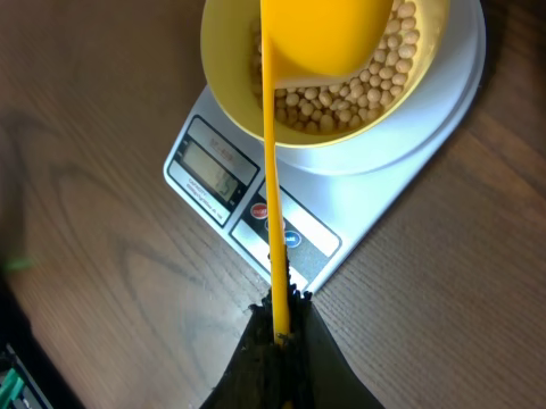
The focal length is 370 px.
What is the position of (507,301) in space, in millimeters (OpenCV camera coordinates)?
(136, 56, 212)

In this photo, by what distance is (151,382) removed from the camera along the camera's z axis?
0.325 meters

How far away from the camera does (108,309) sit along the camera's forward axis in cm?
34.3

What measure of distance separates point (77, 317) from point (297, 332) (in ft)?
1.168

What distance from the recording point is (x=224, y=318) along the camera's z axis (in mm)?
291

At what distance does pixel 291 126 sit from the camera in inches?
8.00

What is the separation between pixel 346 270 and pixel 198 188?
0.123 metres

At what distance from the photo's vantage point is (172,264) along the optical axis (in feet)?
1.017

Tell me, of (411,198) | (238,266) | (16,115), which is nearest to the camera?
(411,198)

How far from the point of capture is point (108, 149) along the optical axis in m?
0.335

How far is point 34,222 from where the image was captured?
0.381 meters

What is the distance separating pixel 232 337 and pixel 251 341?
0.753 ft

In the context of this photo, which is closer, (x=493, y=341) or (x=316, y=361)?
(x=316, y=361)

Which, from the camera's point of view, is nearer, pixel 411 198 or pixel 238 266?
pixel 411 198

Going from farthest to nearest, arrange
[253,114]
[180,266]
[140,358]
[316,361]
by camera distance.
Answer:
1. [140,358]
2. [180,266]
3. [253,114]
4. [316,361]

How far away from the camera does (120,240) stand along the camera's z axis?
1.093 ft

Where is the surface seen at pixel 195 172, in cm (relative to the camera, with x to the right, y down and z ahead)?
(-5.9, -2.4, 27.8)

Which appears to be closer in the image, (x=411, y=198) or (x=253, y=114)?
(x=253, y=114)

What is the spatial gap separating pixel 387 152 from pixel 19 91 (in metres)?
0.387

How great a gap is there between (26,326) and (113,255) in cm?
15.6

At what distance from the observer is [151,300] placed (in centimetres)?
32.1

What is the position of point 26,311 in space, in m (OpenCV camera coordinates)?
(-0.263, 0.115, 0.392)

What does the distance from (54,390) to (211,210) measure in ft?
0.884
